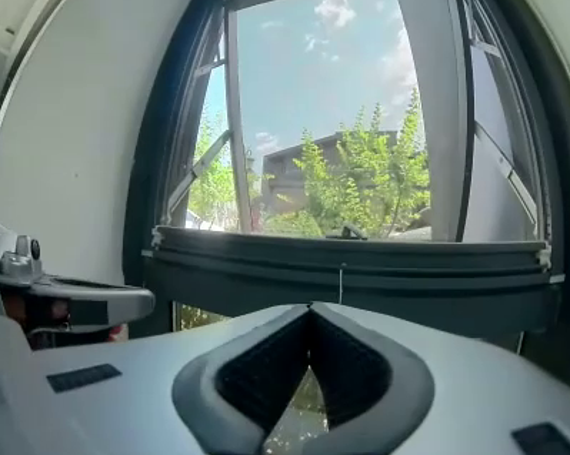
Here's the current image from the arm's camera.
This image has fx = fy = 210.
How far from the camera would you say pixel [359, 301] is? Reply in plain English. The z-distance from the camera to pixel [359, 301] is 10.9 inches.
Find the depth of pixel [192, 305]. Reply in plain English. The range from the camera to pixel [192, 305] is 14.5 inches.
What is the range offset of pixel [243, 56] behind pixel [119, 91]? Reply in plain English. The depth gap between pixel [119, 91] and the farther pixel [243, 56] is 9.2 inches.
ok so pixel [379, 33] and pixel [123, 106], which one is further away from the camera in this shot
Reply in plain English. Checking pixel [379, 33] against pixel [123, 106], the farther from the camera turns out to be pixel [379, 33].
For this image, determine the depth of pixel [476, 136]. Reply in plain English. The distance from the camera to pixel [476, 136] is 15.3 inches.
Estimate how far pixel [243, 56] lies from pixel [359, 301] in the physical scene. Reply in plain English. A straight line from pixel [359, 301] to pixel [243, 56] would be 27.7 inches long.
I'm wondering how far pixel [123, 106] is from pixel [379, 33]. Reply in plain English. The distance of pixel [379, 33] from pixel [123, 106] is about 24.9 inches.
